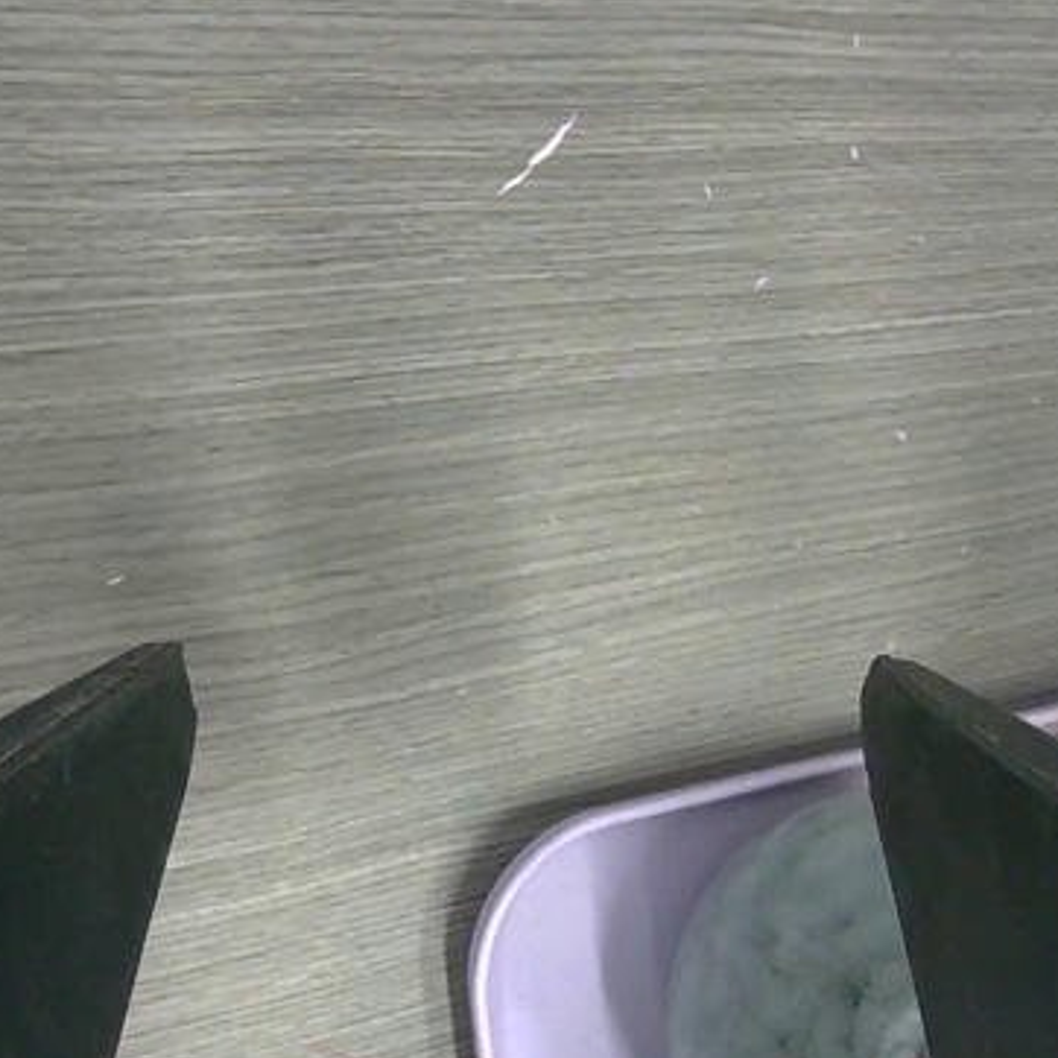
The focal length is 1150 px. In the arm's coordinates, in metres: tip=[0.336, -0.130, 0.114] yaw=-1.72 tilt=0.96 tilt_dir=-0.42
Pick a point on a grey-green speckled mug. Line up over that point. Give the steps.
Grey-green speckled mug: pixel (796, 1027)
Going straight down, the gripper lands at: (362, 633)
Offset right in the picture ≈ 0.065 m
Offset up in the picture ≈ -0.067 m
Picture right, in the arm's axes = (cos(yaw), sin(yaw)) = (cos(-1.72), sin(-1.72)) = (-0.149, -0.989)
Picture up, in the arm's axes = (-sin(yaw), cos(yaw)) = (0.989, -0.149)
Move = offset right × picture right + offset up × picture up = 0.065 × (-0.149, -0.989) + (-0.067) × (0.989, -0.149) = (-0.076, -0.054) m
Target = tip + move = (0.336, -0.130) + (-0.076, -0.054) = (0.260, -0.184) m
Length of the move = √((-0.076)² + (-0.054)²) = 0.093 m
Lined up to begin with (within 0.02 m)? 0.093 ≥ 0.02, so no
